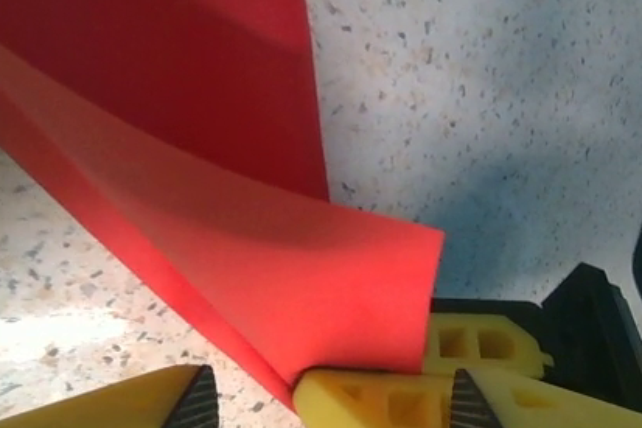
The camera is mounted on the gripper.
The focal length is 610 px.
(1) Approach-axis distance from fingertips to the red paper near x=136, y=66, please. I need it in centimeters. Reply in plain English.
Solution: I'd say 3.8 centimetres.
(2) what's the in-plane offset to the red paper from the tool tip's line
I need it in centimeters. Reply in plain English.
Solution: Just 3.6 centimetres left and 4.0 centimetres up.
